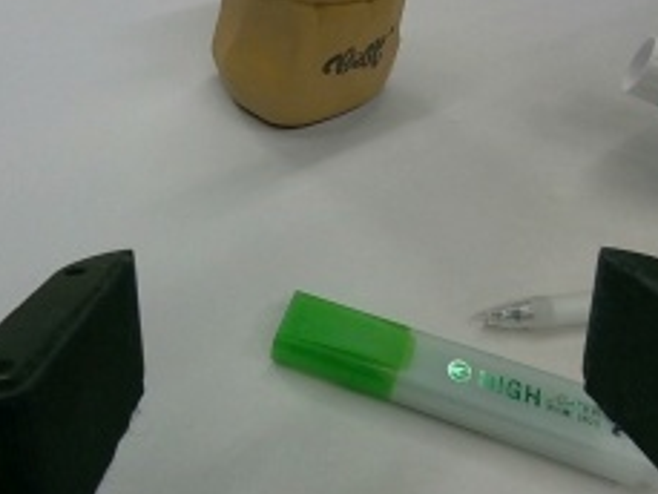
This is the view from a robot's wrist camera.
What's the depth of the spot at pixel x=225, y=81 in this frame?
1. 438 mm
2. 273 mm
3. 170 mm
2
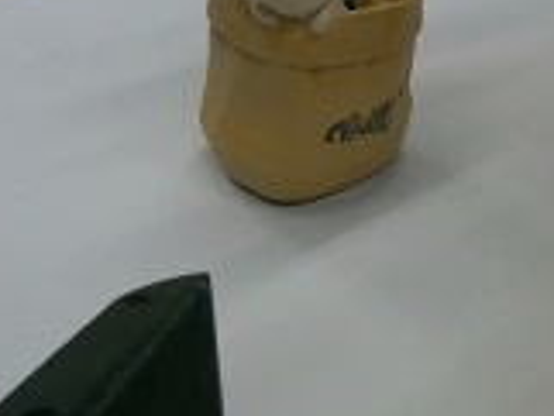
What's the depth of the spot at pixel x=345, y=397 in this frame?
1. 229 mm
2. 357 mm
1
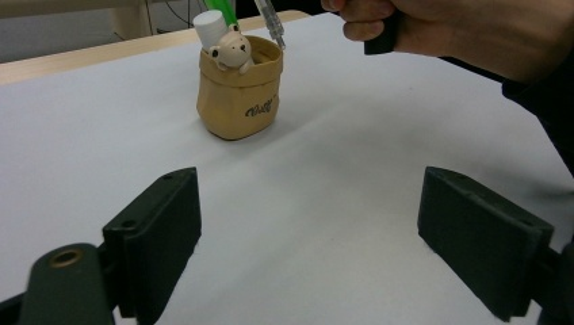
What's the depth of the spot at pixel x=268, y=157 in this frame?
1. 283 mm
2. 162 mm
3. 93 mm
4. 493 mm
1
